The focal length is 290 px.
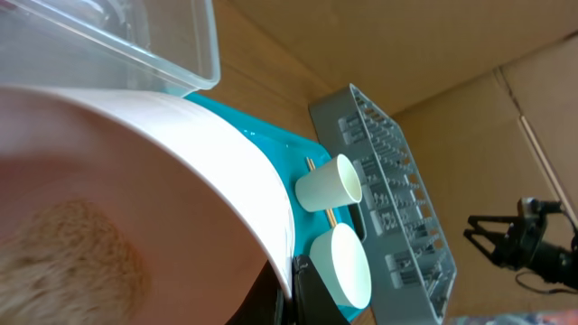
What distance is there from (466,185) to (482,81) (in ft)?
1.248

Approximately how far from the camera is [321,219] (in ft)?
1.640

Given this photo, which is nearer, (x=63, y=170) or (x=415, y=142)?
(x=63, y=170)

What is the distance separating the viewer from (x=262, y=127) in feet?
1.436

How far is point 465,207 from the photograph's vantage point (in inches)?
40.46

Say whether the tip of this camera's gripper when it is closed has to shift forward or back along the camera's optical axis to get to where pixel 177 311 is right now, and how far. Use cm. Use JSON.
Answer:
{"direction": "forward", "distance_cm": 2.7}

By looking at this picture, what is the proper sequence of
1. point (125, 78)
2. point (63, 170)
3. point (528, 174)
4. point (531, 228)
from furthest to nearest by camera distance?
point (528, 174) > point (531, 228) > point (125, 78) > point (63, 170)

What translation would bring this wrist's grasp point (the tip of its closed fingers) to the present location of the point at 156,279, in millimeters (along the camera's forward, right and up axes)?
(33, -58, -17)

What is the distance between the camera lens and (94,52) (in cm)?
16.7

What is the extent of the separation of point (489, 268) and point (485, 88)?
62.3 centimetres

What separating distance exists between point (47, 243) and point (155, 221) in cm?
3.7

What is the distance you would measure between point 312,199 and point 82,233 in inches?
13.58

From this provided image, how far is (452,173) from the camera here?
1.065 metres

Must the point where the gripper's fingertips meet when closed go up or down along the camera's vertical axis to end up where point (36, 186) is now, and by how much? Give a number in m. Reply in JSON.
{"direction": "up", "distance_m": 0.025}

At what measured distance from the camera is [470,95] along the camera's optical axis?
106.6 centimetres

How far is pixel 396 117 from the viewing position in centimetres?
119.6

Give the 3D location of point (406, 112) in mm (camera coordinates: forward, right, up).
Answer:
(1177, 470, 205)

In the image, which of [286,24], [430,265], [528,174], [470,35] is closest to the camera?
[286,24]

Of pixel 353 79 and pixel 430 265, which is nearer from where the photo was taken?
pixel 430 265

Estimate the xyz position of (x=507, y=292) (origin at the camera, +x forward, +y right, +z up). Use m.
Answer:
(0.936, 0.701, -0.415)

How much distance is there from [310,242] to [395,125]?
2.129 feet

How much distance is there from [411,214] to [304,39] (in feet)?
1.933

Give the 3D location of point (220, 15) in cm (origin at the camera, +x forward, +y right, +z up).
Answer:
(48.2, -11.4, 24.4)

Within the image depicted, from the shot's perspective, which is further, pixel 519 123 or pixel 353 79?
pixel 519 123

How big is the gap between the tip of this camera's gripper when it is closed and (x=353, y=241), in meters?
0.385

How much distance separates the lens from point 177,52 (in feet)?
0.841

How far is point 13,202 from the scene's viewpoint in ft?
0.335
